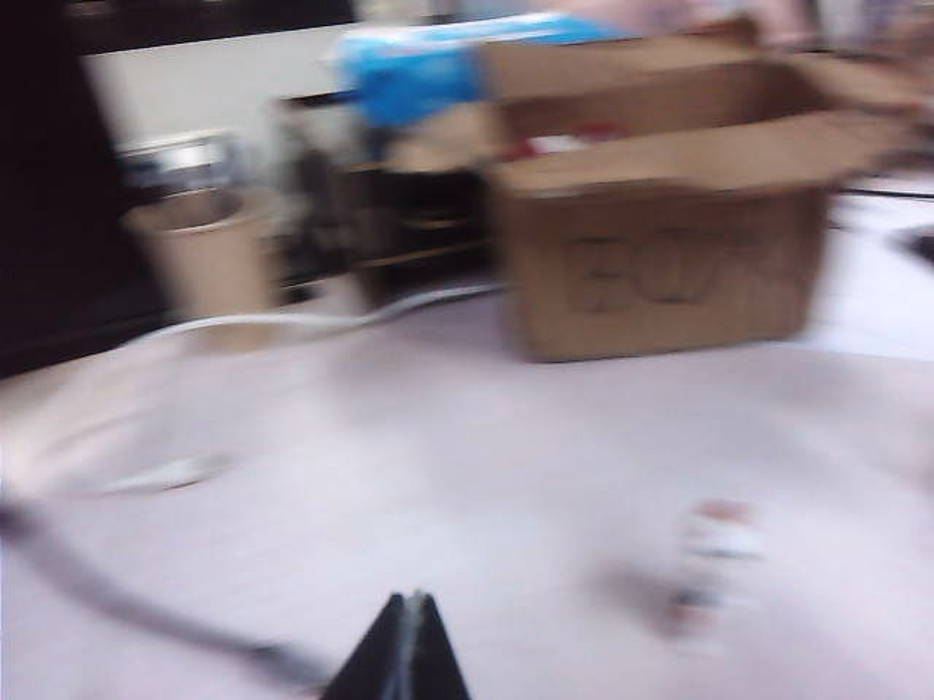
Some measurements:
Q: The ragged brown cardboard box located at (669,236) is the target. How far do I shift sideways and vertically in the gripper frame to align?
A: The in-plane displacement from the gripper axis to the ragged brown cardboard box located at (669,236) amounts to 0.111m to the right and 0.043m down.
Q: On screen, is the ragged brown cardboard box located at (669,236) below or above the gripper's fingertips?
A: In the image, the ragged brown cardboard box located at (669,236) is above the gripper's fingertips.
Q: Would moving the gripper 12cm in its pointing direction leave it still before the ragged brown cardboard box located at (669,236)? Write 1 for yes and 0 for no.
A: 1
